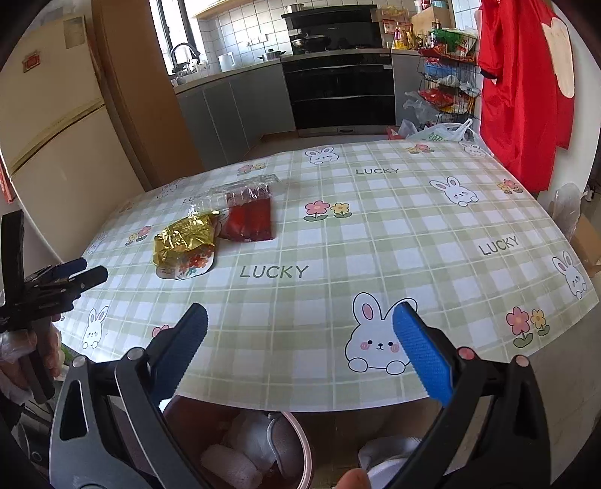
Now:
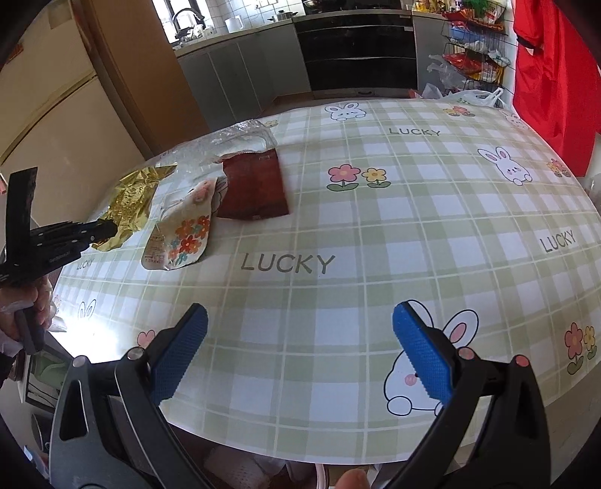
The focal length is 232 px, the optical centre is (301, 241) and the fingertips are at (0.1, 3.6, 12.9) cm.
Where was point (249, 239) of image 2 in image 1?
[246, 256]
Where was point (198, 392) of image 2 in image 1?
[206, 365]
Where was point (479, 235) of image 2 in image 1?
[419, 247]
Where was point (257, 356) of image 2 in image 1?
[253, 334]
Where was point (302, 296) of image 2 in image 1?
[285, 293]
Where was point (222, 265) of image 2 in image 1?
[225, 275]
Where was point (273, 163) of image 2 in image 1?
[263, 200]
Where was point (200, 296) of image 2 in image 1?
[208, 297]
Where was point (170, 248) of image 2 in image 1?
[180, 264]
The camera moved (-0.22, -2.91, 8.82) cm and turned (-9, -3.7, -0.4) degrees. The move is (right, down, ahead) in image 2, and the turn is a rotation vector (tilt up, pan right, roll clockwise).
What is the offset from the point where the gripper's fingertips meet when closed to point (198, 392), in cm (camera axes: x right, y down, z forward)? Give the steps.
In image 1: (206, 365)
Lens distortion: too large to triangulate
Depth ≈ 16.0 cm
Right of the camera ≈ -9.2 cm
Down from the camera ≈ 13.5 cm
Offset = (right, down, depth) - fingertips = (-9.2, 13.5, 16.0) - (0.1, 3.6, 12.9) = (-9.3, 9.9, 3.1) cm
Between the fingers? no
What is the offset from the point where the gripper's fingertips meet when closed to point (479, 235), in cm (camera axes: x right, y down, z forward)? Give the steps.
In image 1: (419, 247)
Lens distortion: too large to triangulate
Depth ≈ 18.9 cm
Right of the camera ≈ 18.6 cm
Down from the camera ≈ -0.6 cm
Offset = (right, down, depth) - fingertips = (18.6, -0.6, 18.9) - (0.1, 3.6, 12.9) = (18.5, -4.2, 6.0) cm
Between the fingers? no
